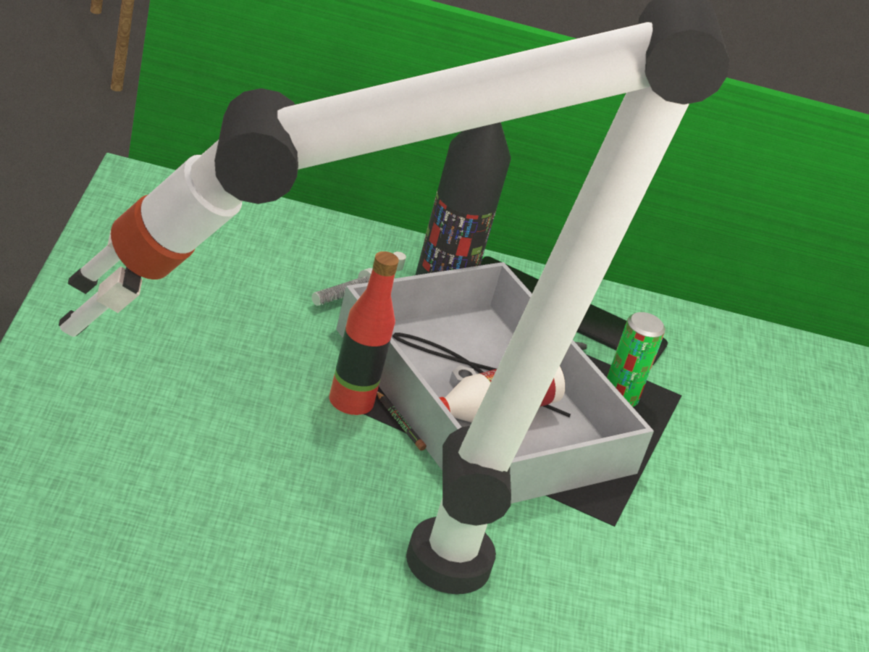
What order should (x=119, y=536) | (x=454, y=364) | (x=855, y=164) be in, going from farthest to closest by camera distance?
1. (x=855, y=164)
2. (x=454, y=364)
3. (x=119, y=536)

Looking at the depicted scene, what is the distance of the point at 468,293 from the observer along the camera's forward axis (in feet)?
8.129

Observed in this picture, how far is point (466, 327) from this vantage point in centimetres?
246.2

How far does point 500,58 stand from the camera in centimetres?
165.5

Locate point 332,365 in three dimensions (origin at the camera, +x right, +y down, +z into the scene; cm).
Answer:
(-13.8, 5.3, 233.1)

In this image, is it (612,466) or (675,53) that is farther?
(612,466)

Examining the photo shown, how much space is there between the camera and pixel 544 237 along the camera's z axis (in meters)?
2.892

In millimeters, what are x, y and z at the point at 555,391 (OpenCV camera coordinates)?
(162, 87, 2306)

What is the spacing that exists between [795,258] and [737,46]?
2.364m

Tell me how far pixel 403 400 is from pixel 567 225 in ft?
1.815

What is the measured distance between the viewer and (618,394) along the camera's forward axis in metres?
2.292

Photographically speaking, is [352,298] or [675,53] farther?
[352,298]

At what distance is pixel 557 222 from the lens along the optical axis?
287.3 cm

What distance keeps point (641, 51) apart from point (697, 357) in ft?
3.193

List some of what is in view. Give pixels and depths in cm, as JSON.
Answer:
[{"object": "pencil", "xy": [402, 421], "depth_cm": 225.0}]

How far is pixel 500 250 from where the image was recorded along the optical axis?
9.568 ft

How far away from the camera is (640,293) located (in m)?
2.645

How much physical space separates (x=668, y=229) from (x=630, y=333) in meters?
0.566
